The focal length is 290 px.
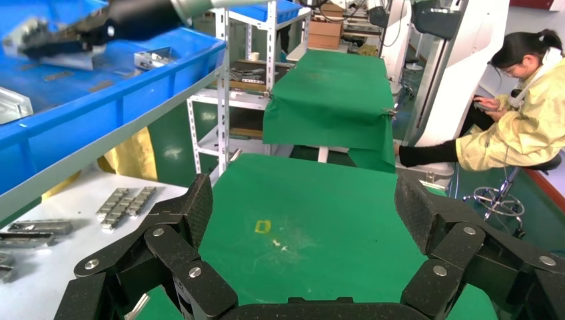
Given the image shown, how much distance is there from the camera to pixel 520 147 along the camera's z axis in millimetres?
1290

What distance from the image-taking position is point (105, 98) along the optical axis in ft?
0.957

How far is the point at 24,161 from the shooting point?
0.238 meters

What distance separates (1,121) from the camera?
0.272 metres

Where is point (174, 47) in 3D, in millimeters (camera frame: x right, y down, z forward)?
(-210, -227, 560)

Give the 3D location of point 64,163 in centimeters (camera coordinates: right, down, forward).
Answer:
(-21.0, -0.1, 27.5)

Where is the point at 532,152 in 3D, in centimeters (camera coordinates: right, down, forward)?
(110.5, -5.0, 127.5)

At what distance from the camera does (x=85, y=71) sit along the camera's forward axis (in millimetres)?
444

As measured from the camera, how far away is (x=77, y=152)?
0.939ft

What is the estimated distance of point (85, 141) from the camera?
11.62 inches

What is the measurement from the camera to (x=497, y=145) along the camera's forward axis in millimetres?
1342

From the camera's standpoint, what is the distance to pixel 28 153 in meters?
0.237

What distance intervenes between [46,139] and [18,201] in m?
0.057
